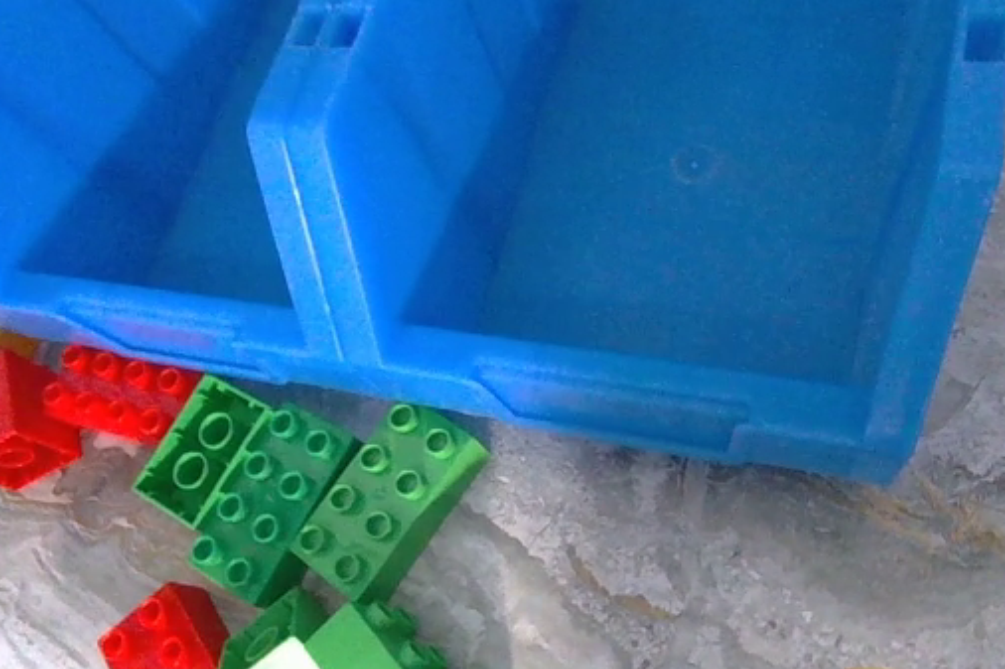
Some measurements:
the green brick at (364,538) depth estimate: 24.3cm
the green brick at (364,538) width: 3.5cm
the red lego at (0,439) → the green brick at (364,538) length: 14.7cm
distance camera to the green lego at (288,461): 26.1cm
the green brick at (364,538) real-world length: 6.1cm
